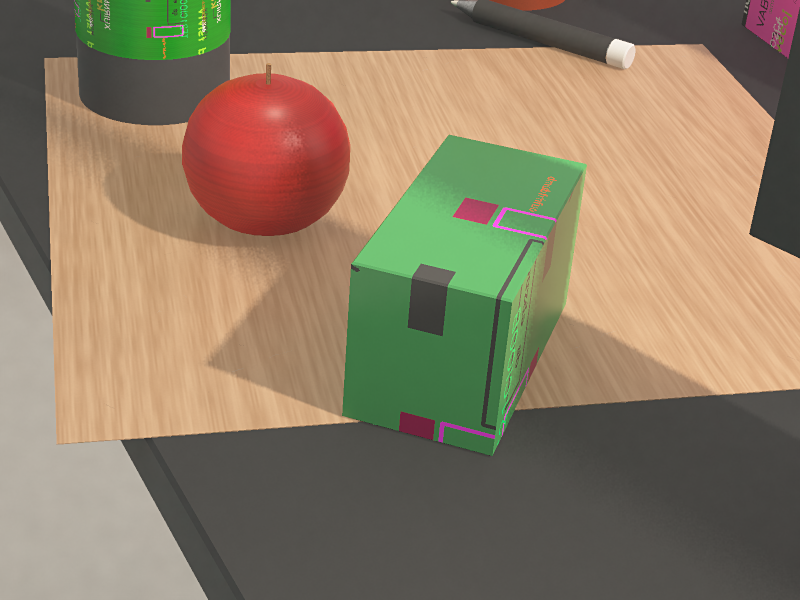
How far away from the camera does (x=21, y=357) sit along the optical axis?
197.5 cm

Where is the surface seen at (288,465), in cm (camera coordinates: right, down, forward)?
(-4.5, 6.6, 59.8)

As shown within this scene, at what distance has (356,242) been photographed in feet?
2.459

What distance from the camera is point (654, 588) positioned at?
552 mm

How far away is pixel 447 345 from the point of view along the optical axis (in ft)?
1.935

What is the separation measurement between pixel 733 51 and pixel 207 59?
369 millimetres

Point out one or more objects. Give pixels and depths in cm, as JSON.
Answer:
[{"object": "marker", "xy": [549, 32], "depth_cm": 97.1}]

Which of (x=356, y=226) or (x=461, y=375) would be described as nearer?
(x=461, y=375)

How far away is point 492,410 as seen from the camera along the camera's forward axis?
0.598 metres

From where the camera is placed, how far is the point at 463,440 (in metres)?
0.611

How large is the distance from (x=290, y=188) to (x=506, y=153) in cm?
10.6

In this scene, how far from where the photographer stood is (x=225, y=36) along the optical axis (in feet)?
2.790

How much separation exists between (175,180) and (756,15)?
44.9 centimetres

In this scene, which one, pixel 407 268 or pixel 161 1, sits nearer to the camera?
pixel 407 268

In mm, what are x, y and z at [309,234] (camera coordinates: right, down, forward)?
(-46, -33, 753)

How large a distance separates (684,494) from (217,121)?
0.280m

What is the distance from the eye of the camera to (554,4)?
1045 mm

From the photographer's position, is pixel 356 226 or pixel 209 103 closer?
pixel 209 103
